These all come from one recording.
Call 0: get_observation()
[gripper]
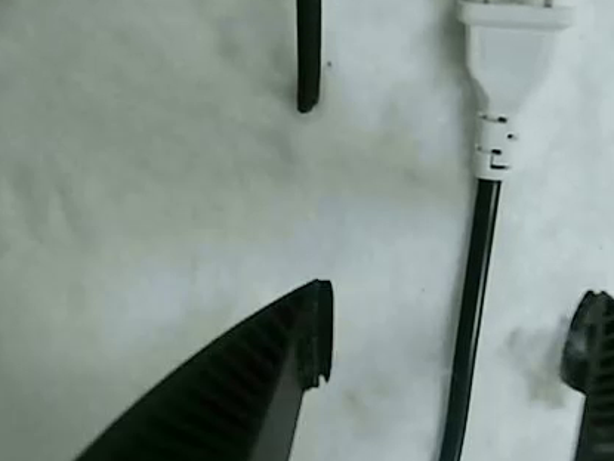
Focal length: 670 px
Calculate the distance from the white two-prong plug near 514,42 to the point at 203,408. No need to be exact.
approx. 99 millimetres
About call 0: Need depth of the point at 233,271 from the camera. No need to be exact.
approx. 167 millimetres
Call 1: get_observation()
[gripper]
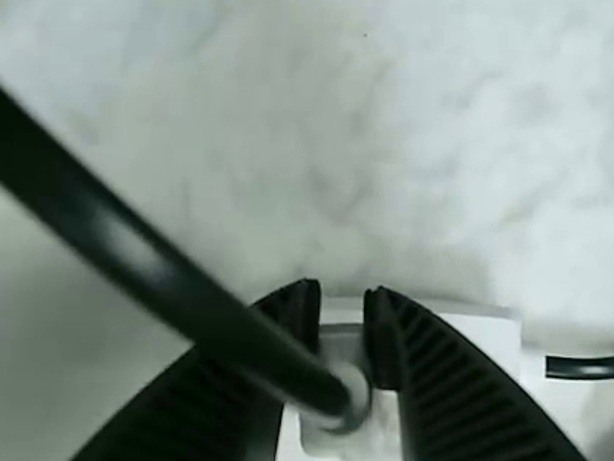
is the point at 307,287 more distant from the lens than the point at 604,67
nope
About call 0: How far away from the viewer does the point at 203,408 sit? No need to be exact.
approx. 99 millimetres
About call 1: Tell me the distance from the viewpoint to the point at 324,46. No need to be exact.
approx. 165 millimetres
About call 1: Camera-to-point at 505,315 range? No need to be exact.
approx. 159 millimetres
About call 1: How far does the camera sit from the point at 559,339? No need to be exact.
approx. 162 millimetres
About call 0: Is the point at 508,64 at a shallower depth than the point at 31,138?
yep
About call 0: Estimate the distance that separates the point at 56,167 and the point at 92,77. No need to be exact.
approx. 23 millimetres
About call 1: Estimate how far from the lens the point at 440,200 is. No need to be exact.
approx. 164 millimetres
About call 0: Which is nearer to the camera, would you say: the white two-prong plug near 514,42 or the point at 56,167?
the white two-prong plug near 514,42
